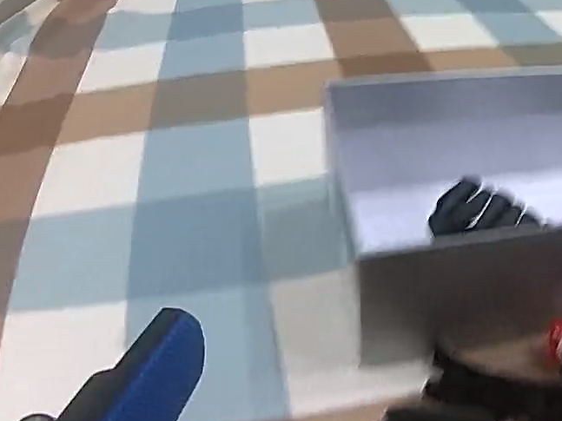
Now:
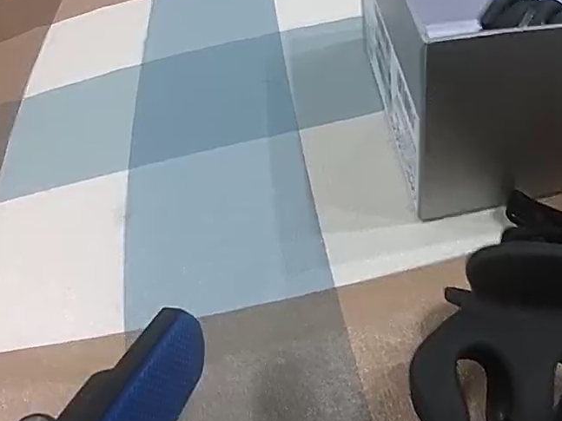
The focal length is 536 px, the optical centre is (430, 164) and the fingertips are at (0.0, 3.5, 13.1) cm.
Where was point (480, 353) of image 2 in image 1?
out of view
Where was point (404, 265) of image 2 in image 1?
[347, 402]
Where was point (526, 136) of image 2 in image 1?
[453, 307]
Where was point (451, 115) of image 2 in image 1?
[386, 297]
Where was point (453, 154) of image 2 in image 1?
[390, 322]
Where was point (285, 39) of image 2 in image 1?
[260, 195]
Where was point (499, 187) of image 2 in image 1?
[428, 344]
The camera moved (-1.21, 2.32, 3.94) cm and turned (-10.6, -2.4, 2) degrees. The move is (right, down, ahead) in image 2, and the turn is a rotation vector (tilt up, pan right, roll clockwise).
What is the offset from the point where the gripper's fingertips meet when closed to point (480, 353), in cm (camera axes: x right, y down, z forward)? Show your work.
Same point in image 1: out of view, so can't triangulate
Depth ≈ 10.7 cm
Right of the camera = (x - centre x) × depth / focal length = (480 - 430) × 10.7 / 536 = 1.0 cm
Down from the camera = (y - centre y) × depth / focal length = (353 - 164) × 10.7 / 536 = 3.8 cm
Offset = (right, down, depth) - fingertips = (1.0, 3.8, 10.7) - (0.0, 3.5, 13.1) = (1.0, 0.3, -2.4) cm
Between the fingers? yes
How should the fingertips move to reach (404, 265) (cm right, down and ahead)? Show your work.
Same point in image 1: (347, 402)
Lens distortion: too large to triangulate
Depth ≈ 14.8 cm
Right of the camera = (x - centre x) × depth / focal length = (404 - 430) × 14.8 / 536 = -0.7 cm
Down from the camera = (y - centre y) × depth / focal length = (265 - 164) × 14.8 / 536 = 2.8 cm
Offset = (right, down, depth) - fingertips = (-0.7, 2.8, 14.8) - (0.0, 3.5, 13.1) = (-0.7, -0.7, 1.7) cm
Between the fingers? no
